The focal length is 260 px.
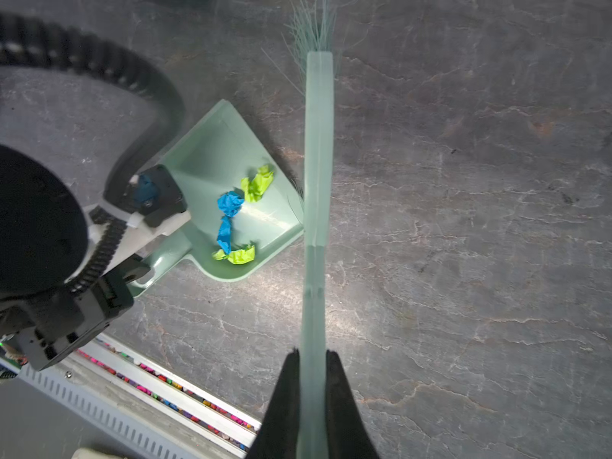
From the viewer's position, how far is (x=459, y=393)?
276 millimetres

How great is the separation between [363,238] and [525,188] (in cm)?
15.7

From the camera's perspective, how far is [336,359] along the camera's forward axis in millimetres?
89

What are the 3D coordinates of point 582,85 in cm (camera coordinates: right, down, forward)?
(24.6, -12.0, 22.1)

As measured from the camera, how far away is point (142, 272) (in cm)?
26.9

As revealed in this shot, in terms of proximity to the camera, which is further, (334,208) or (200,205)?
(200,205)

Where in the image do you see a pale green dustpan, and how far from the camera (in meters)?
[212,159], 0.294 meters

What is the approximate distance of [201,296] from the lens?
1.059 ft

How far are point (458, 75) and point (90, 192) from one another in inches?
17.46

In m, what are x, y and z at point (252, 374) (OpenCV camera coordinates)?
(-0.065, 0.166, 0.322)

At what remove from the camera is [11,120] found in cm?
34.6

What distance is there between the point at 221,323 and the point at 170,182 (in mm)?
188

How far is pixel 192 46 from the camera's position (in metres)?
0.285

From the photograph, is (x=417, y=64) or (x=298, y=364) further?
(x=417, y=64)

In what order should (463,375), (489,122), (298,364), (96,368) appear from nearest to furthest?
(298,364), (489,122), (463,375), (96,368)

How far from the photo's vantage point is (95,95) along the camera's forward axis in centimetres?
31.6

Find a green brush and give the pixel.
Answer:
(318, 199)

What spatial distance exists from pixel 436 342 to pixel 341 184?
0.186 m

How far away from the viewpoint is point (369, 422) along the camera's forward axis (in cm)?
30.0
